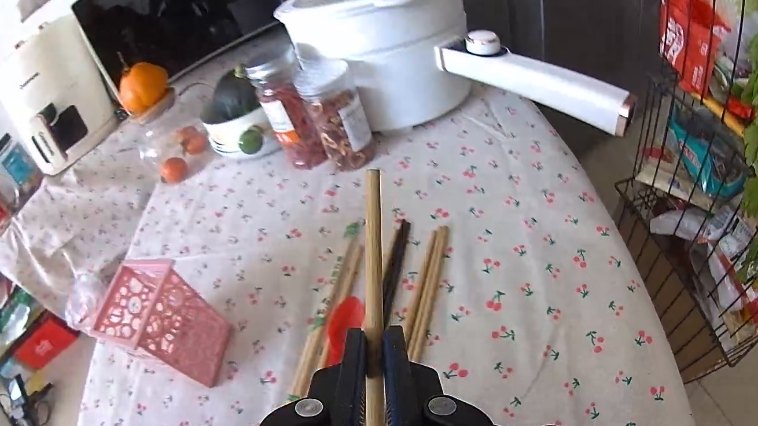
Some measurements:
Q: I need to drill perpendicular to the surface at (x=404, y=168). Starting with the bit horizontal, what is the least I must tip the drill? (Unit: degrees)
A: 90
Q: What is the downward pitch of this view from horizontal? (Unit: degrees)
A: 45
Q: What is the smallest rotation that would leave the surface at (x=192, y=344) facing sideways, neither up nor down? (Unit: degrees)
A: 0
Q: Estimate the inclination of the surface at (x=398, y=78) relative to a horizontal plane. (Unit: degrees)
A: 87
